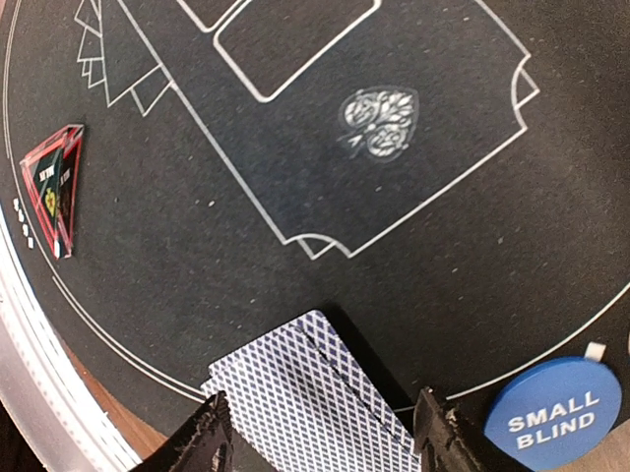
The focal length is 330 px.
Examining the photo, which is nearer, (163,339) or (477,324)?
(477,324)

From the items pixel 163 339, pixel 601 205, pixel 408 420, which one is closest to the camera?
pixel 601 205

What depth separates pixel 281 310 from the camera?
0.10 metres

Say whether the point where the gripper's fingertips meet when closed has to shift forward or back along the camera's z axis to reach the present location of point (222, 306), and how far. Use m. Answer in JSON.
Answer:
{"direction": "forward", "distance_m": 0.019}

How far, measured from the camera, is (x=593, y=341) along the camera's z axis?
72 mm

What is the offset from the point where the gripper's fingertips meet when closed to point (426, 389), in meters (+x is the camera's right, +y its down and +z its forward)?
(0.030, -0.008, -0.003)

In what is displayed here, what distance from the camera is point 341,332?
0.321 feet

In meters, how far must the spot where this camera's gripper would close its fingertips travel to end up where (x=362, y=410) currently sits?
0.01

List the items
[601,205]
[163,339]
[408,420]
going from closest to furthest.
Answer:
[601,205]
[408,420]
[163,339]

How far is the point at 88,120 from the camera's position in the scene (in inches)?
4.74

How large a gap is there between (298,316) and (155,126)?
8.4 centimetres

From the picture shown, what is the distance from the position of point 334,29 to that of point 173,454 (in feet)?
0.37

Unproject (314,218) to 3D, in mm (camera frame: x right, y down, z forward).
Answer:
(-1, -4, 93)

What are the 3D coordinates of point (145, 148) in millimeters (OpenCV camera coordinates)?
(-65, -32, 110)

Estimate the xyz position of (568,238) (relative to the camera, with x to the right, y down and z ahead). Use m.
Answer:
(0.065, 0.001, 0.071)

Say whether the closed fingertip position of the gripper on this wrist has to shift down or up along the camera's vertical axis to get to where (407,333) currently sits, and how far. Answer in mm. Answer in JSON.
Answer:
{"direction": "up", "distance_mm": 26}

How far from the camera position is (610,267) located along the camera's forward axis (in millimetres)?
67

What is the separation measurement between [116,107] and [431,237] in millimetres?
127

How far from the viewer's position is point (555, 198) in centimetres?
7.0

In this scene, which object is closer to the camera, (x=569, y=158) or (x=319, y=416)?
(x=569, y=158)

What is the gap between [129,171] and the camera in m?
0.12

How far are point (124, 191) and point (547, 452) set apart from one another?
186 millimetres

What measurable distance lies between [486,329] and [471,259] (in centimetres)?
2.2

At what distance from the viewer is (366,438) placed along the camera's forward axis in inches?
3.84

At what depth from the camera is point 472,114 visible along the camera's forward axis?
2.90 inches

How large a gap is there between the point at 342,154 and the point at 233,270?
0.168 feet

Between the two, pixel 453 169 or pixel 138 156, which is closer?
pixel 453 169
